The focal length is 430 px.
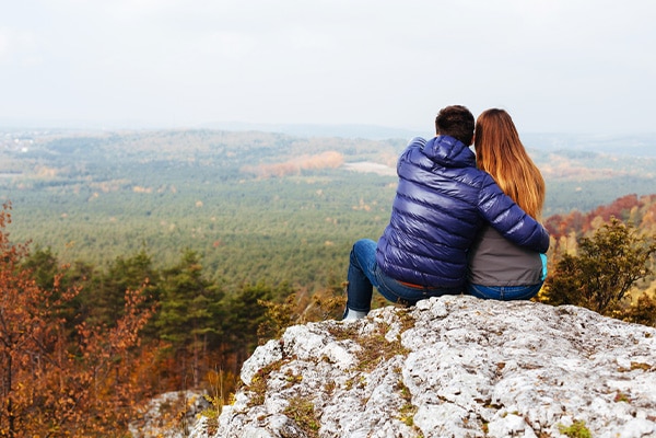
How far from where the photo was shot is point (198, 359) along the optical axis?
75.5 feet

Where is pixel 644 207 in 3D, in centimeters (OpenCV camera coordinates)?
(3211, -116, 4391)

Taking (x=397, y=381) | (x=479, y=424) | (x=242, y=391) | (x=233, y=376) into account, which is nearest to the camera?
(x=479, y=424)

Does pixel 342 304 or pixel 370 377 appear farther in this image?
pixel 342 304

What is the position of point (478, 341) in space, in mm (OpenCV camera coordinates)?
(1055, 856, 3037)

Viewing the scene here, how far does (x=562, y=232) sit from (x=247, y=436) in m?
39.9

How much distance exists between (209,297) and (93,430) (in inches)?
320

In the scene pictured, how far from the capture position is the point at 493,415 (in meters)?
2.18

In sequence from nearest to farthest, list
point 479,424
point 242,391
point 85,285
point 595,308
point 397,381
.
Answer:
point 479,424
point 397,381
point 242,391
point 595,308
point 85,285

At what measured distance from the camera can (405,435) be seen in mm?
2291

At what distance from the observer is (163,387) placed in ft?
76.8

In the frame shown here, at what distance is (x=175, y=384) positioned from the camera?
77.2 feet

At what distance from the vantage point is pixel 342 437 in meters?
2.52

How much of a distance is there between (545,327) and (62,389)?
1467 cm

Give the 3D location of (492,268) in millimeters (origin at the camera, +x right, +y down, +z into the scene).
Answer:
(1379, 417, 3627)

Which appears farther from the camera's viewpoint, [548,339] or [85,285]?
[85,285]

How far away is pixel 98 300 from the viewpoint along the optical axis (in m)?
23.4

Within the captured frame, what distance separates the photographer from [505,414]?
2.12 metres

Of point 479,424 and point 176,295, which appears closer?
point 479,424

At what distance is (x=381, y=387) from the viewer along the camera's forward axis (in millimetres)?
2807

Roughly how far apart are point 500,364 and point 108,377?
22777mm

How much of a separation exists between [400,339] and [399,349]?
0.16m

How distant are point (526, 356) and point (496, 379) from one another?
1.12 ft
